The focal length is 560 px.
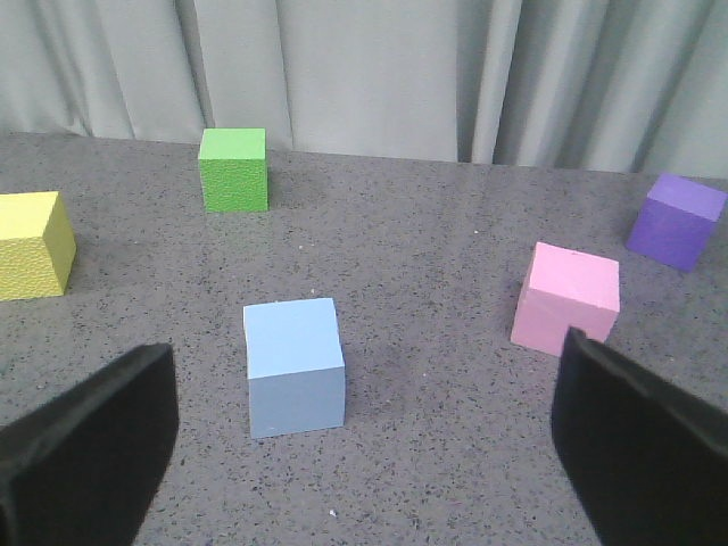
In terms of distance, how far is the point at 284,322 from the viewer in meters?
0.359

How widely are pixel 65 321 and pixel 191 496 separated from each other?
0.608 feet

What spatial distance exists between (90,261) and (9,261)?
71mm

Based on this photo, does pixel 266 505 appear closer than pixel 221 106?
Yes

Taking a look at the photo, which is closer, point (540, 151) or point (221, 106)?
point (221, 106)

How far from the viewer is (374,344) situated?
0.429 m

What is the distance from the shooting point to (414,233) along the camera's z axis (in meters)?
0.544

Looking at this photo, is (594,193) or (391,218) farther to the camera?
(594,193)

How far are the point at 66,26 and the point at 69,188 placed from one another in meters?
0.171

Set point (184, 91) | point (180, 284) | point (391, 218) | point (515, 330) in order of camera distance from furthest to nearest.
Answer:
point (184, 91) → point (391, 218) → point (180, 284) → point (515, 330)

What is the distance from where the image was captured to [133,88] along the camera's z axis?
0.612 m

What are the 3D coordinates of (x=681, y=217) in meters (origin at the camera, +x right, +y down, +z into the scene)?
(0.282, -0.027, 0.500)

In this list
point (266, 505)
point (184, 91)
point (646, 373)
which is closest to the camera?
point (646, 373)

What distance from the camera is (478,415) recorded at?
1.259 ft

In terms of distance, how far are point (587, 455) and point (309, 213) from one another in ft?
1.589

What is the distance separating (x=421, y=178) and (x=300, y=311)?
0.307 m

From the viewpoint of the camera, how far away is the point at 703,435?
0.222ft

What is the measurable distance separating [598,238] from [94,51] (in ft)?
1.830

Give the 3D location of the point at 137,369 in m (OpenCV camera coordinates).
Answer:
(-0.035, 0.019, 0.086)

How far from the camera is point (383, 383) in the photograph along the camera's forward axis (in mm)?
400

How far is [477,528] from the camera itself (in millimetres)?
324

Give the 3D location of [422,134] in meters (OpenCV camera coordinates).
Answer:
(0.067, -0.131, 0.645)

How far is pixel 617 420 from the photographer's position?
0.083 metres
